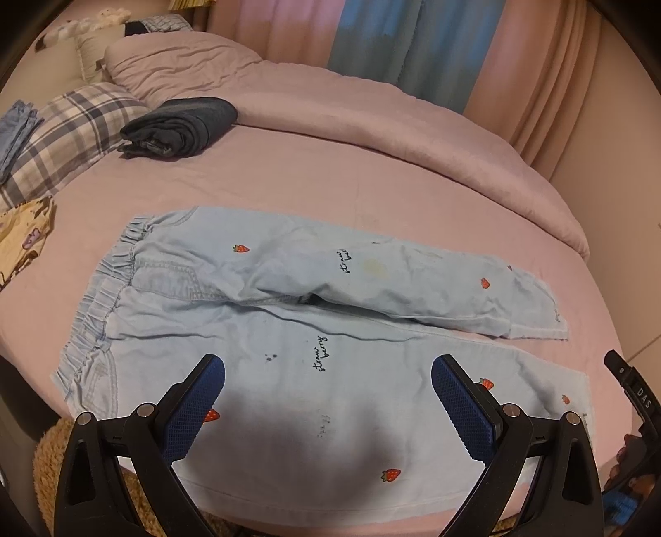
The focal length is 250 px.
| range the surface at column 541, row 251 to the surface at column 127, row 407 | 30.5 inches |
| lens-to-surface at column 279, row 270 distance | 8.2 inches |
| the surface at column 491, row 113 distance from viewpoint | 38.0 inches |
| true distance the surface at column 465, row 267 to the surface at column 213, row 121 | 20.9 inches |
